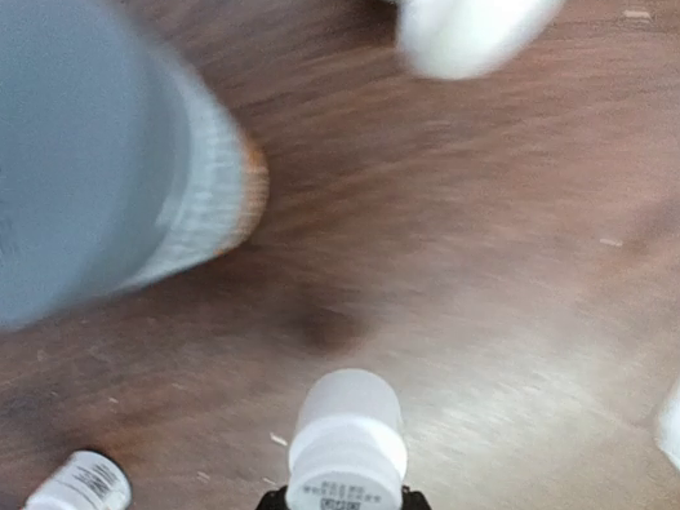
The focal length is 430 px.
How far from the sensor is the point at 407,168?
0.157m

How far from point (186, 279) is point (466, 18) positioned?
0.420ft

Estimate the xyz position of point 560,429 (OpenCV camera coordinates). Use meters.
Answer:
(0.101, 0.077, 0.169)

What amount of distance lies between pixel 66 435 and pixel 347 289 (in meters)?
0.143

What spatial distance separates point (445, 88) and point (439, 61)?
0.064 m

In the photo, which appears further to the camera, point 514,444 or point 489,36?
point 514,444

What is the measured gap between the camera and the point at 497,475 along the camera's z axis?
0.169m

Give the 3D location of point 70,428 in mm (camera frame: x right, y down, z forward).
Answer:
(-121, 75, 157)

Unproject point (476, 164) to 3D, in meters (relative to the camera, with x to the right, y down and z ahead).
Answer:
(0.052, -0.035, 0.158)

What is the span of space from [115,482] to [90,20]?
7.03 inches

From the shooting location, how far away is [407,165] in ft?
0.513

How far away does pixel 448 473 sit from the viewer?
167 mm

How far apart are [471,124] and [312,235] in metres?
0.074

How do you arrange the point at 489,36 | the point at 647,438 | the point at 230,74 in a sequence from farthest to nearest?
the point at 647,438 > the point at 230,74 > the point at 489,36

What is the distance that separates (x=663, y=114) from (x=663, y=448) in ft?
0.566

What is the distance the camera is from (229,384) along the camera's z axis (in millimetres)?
159

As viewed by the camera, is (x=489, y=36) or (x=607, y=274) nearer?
(x=489, y=36)

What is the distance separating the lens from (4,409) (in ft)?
0.508

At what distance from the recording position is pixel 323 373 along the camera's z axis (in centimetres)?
16.1

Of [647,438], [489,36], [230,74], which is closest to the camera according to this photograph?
[489,36]

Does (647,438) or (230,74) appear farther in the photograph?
(647,438)

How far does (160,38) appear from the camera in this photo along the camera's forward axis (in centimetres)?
14.7

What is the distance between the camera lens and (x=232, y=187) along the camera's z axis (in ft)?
0.351
